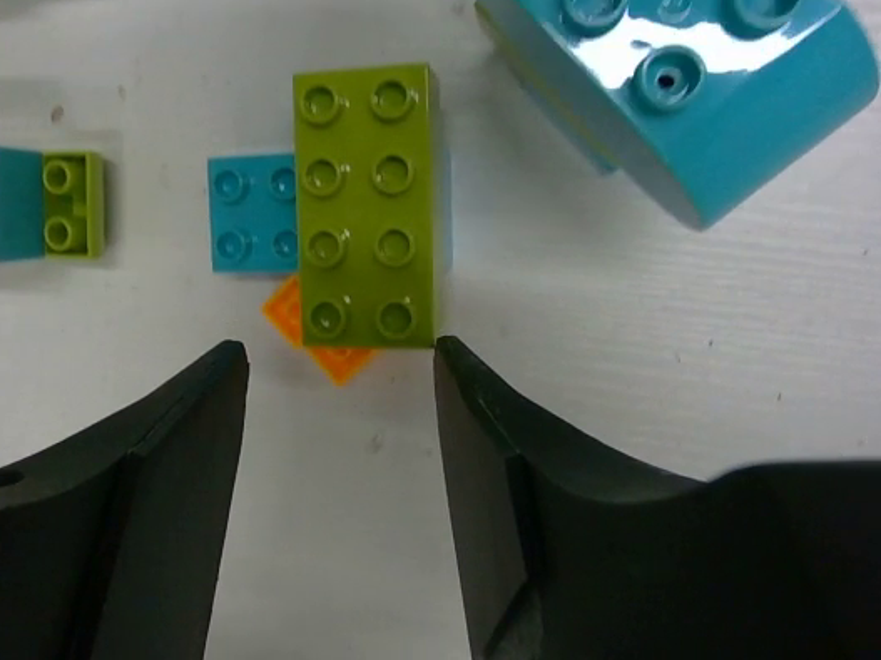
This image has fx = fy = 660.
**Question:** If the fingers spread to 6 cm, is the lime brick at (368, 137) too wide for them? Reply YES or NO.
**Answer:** NO

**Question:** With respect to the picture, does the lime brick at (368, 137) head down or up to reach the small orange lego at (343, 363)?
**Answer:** Down

